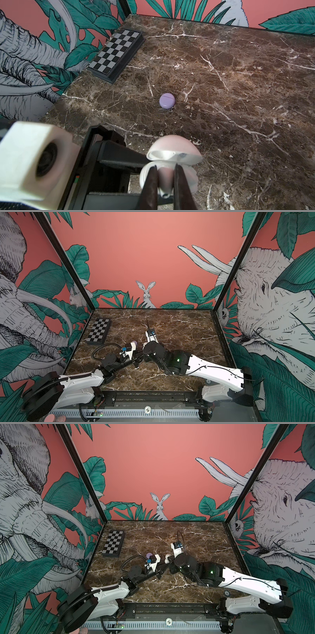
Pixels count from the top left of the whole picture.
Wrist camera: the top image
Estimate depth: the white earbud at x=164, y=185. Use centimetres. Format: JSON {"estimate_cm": 9.3}
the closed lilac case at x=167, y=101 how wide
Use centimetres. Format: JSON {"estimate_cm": 5.0}
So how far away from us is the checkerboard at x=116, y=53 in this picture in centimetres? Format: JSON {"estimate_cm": 54.7}
